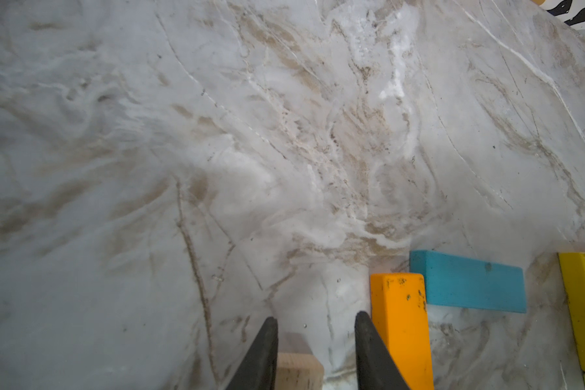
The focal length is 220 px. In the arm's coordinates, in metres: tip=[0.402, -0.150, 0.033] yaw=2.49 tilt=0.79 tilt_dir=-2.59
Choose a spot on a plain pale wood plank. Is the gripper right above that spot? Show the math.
Plain pale wood plank: pixel (297, 372)
Going straight down, the gripper lands at: (294, 316)
Error right in the picture ≈ 0.000 m
Error up in the picture ≈ -0.021 m
Picture right, in the arm's axes = (cos(yaw), sin(yaw)) = (cos(2.49), sin(2.49)) = (-0.795, 0.606)
Picture up, in the arm's axes = (-sin(yaw), cos(yaw)) = (-0.606, -0.795)
Move = error right * picture right + error up * picture up = 0.000 * (-0.795, 0.606) + (-0.021) * (-0.606, -0.795) = (0.013, 0.017) m
Target = tip + move = (0.402, -0.150) + (0.013, 0.017) = (0.415, -0.133) m
Length of the move = sqrt(0.013^2 + 0.017^2) = 0.021 m
Lined up (within 0.02 m)? 0.021 >= 0.02, so no
